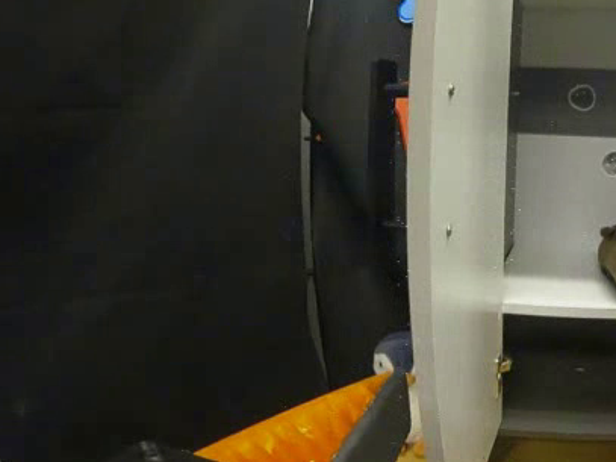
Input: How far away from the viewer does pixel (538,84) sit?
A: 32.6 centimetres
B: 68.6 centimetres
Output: B
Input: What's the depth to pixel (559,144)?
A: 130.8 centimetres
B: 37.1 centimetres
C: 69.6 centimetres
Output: C
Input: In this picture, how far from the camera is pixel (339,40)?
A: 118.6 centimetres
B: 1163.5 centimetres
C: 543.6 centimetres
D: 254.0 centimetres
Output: A
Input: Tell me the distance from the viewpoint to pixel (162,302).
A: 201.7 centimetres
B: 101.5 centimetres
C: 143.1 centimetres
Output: B
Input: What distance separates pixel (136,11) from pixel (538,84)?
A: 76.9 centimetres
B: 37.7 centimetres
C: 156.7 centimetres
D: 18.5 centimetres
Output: A
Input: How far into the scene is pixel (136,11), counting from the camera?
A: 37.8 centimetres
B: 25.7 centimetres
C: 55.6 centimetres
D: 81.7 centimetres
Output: D
